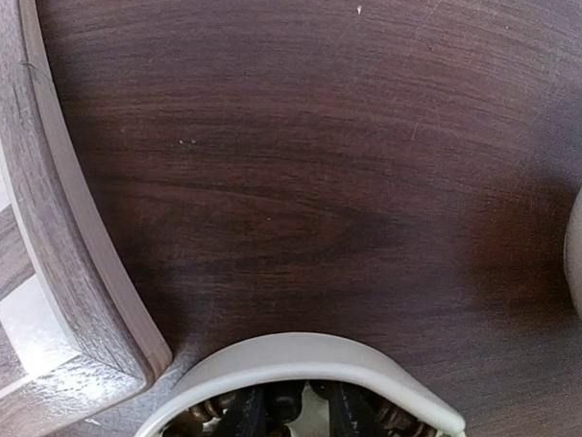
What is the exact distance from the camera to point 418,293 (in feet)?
0.408

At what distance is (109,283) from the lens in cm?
9.7

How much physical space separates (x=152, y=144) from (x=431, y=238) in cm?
12.1

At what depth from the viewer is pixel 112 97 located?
0.124 m

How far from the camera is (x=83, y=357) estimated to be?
0.297ft

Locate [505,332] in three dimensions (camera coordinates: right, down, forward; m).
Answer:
(0.102, 0.054, 0.125)

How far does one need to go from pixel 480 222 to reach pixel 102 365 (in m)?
0.161

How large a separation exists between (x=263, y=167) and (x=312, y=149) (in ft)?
0.068

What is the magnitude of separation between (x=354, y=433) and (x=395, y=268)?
74 mm

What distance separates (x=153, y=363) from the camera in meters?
0.096

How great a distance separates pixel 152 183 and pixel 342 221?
7.7 cm

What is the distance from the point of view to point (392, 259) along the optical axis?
4.92 inches

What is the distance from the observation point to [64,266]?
0.093 meters

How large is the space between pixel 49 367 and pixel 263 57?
152mm

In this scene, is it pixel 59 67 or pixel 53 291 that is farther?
pixel 59 67

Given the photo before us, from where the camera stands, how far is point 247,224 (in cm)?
12.3

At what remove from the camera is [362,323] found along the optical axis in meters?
0.122

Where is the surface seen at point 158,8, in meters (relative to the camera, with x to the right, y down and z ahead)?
(-0.065, -0.104, 0.129)

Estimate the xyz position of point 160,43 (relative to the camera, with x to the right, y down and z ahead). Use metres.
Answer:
(-0.060, -0.080, 0.127)

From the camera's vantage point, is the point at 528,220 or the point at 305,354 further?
the point at 528,220
